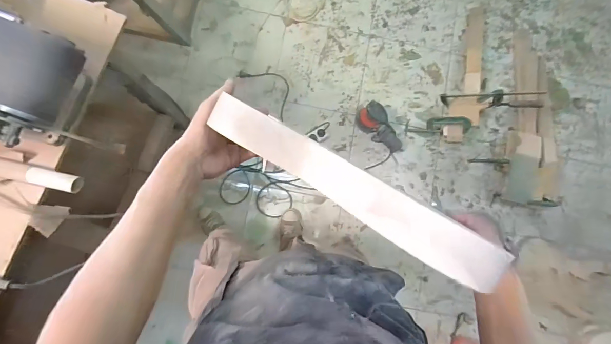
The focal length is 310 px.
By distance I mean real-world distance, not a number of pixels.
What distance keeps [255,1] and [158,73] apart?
562 mm

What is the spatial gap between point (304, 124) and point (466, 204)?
81.6 centimetres

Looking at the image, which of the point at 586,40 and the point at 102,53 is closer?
the point at 102,53

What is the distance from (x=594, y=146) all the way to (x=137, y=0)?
1970 millimetres

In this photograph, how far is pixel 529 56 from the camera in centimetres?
137.4

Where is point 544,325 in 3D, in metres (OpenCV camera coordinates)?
(1.041, 0.669, 1.358)

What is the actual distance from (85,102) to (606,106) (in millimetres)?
1928

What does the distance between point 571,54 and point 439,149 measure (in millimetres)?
716

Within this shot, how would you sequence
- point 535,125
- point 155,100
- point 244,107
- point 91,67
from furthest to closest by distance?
point 535,125 → point 155,100 → point 91,67 → point 244,107

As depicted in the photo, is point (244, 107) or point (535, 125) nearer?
point (244, 107)

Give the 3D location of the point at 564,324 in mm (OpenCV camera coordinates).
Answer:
(1109, 655, 1335)

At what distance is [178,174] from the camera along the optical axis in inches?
14.49

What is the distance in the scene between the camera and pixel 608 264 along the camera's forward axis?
1412mm

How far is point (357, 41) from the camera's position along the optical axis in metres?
1.425

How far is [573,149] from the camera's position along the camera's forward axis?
139.6cm

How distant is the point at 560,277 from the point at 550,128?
25.92 inches

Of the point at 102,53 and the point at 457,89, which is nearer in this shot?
the point at 102,53

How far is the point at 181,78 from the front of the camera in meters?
1.332

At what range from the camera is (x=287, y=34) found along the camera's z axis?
4.632ft

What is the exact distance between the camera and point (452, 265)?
0.927ft

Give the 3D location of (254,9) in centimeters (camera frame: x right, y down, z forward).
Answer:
(-23.7, -75.1, 141.5)

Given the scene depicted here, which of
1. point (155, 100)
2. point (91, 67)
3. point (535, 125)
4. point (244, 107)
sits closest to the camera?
point (244, 107)

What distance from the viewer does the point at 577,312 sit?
1326mm
